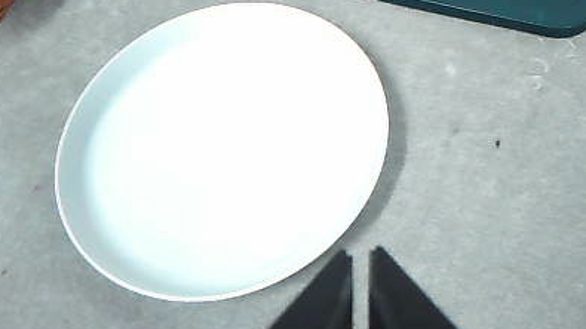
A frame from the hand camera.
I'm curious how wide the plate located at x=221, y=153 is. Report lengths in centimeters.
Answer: 18.4 centimeters
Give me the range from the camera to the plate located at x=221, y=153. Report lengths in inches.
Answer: 14.9 inches
